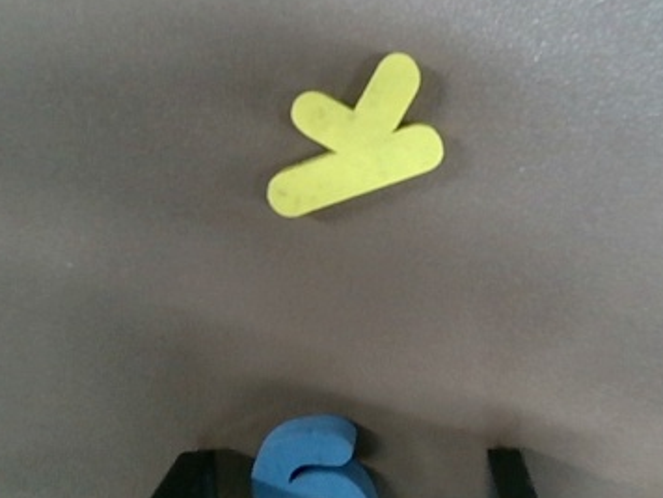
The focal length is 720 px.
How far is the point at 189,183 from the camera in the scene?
0.14m

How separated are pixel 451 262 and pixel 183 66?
0.210 feet

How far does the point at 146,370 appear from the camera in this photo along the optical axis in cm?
15.6

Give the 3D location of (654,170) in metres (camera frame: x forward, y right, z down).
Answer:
(0.133, 0.062, -0.015)

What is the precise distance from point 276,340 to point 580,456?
68mm

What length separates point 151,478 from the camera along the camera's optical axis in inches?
6.39

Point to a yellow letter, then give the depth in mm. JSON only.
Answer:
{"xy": [356, 137], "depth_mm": 131}

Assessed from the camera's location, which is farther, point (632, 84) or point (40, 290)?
point (40, 290)

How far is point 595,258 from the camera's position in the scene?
139mm

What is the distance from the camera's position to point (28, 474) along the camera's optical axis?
0.17 meters

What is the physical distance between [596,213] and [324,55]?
6.1cm

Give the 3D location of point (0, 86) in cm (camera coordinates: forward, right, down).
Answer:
(14.4, -6.4, -3.1)

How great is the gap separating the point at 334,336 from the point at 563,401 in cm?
4.9

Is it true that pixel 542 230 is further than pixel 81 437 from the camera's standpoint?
No

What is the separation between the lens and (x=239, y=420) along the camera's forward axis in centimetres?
15.6

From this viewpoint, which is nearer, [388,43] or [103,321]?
[388,43]

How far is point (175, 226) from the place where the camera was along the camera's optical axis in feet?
0.48

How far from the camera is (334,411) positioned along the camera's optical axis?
0.15 meters
